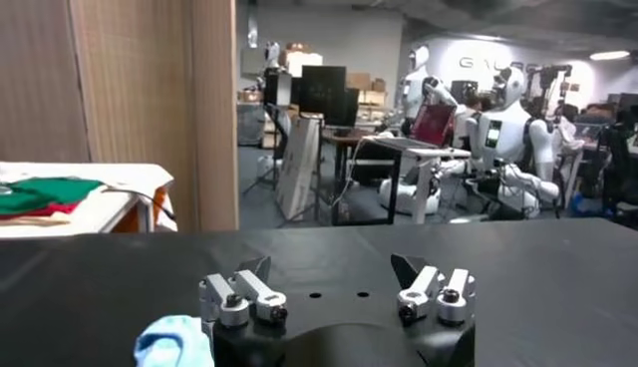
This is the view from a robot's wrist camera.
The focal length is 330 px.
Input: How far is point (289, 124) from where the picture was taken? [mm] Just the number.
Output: 3889
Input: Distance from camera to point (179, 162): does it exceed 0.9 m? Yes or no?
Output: Yes.
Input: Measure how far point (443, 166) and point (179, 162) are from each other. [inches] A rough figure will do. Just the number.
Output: 65
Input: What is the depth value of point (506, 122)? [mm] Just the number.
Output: 1895
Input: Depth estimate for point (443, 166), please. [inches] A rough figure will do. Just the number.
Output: 86
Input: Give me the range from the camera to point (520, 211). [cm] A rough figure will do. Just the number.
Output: 203
